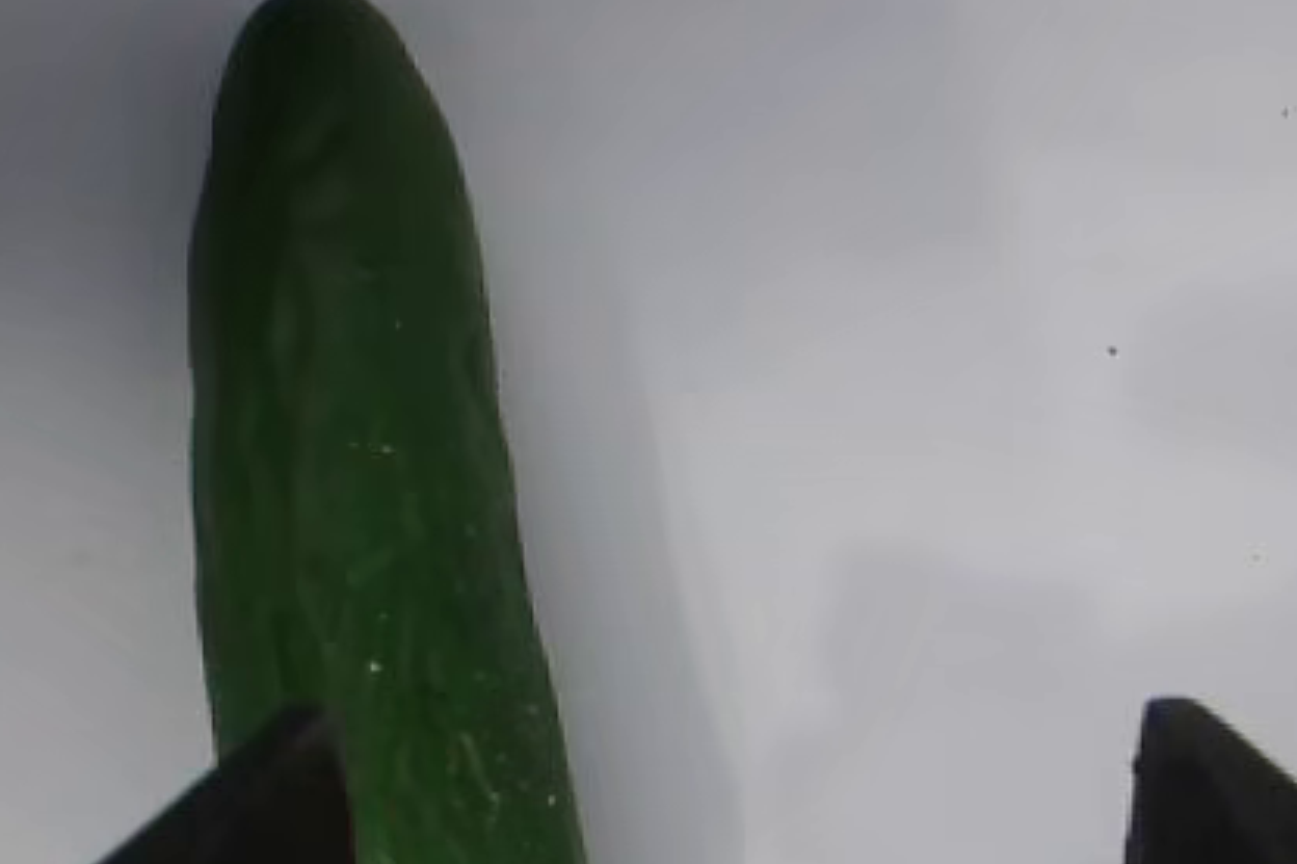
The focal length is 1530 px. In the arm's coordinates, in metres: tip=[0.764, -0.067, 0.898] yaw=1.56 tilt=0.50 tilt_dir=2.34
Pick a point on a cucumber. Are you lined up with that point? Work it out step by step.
Cucumber: pixel (388, 672)
Going straight down, the gripper lands at: (537, 664)
Error right in the image ≈ -0.017 m
Error up in the image ≈ 0.001 m
Image right, in the arm's axes = (cos(yaw), sin(yaw)) = (cos(1.56), sin(1.56)) = (0.011, 1.000)
Image up, in the arm's axes = (-sin(yaw), cos(yaw)) = (-1.000, 0.011)
Move = error right × image right + error up × image up = -0.017 × (0.011, 1.000) + 0.001 × (-1.000, 0.011) = (-0.001, -0.017) m
Target = tip + move = (0.764, -0.067) + (-0.001, -0.017) = (0.763, -0.084) m
Distance to move = √((-0.001)² + (-0.017)²) = 0.017 m
Lined up (within 0.02 m)? 0.017 < 0.02, so yes
